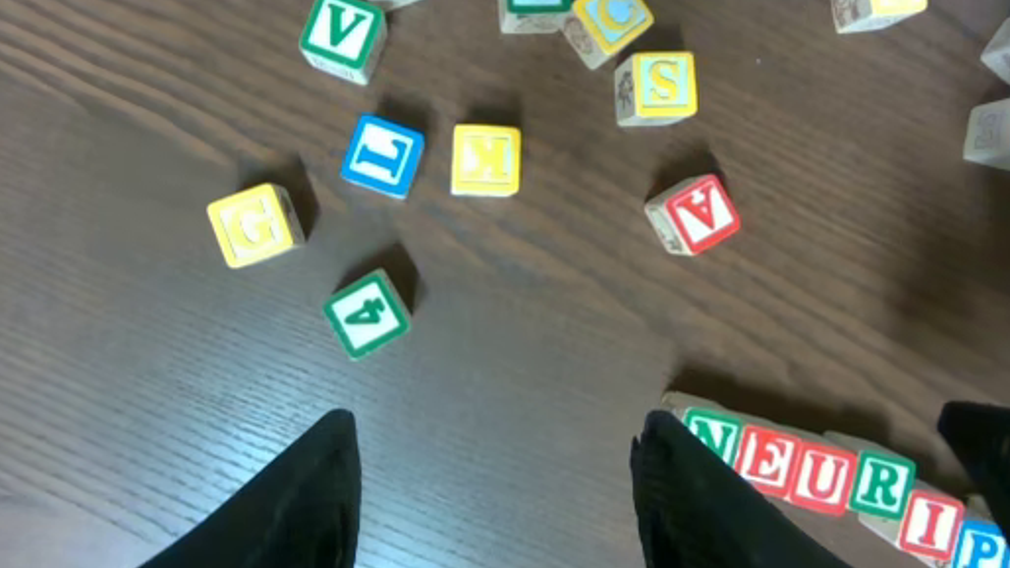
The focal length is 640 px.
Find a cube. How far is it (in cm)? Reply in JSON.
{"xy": [696, 213], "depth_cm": 29.9}
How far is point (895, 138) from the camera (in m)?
0.342
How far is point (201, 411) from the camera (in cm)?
30.5
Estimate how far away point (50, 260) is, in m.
0.299
